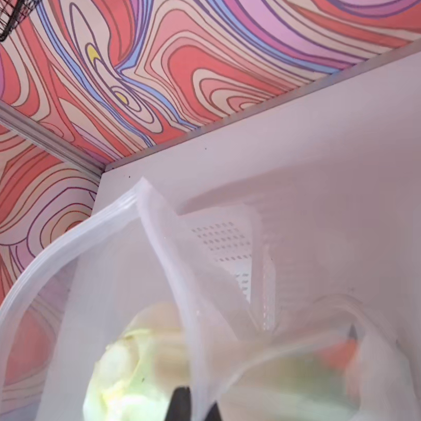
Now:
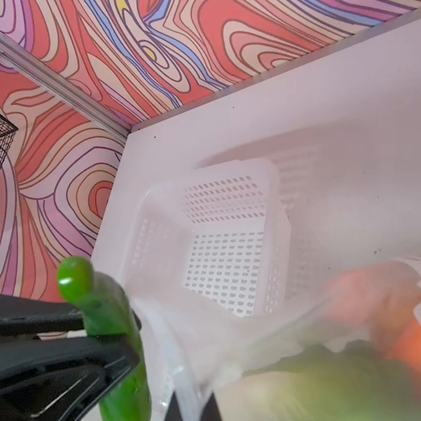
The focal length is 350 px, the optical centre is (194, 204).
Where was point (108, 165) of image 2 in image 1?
[83, 205]
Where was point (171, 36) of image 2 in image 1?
[143, 82]
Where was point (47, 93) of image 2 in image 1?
[18, 137]
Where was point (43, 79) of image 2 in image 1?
[13, 123]
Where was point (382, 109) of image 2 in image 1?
[345, 153]
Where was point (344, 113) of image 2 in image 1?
[311, 156]
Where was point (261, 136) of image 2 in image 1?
[234, 177]
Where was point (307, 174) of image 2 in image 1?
[279, 215]
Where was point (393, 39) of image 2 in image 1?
[351, 87]
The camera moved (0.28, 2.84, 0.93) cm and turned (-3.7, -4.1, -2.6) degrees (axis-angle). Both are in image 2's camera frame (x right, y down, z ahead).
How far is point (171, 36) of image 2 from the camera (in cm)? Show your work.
Match in image 1: (143, 82)
Lens distortion: small, but non-square pixels can throw off triangulation
Estimated depth ≈ 65.7 cm
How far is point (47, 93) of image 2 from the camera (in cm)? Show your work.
Match in image 1: (18, 137)
Lens distortion: small, but non-square pixels can throw off triangulation
Estimated depth ≈ 84.5 cm
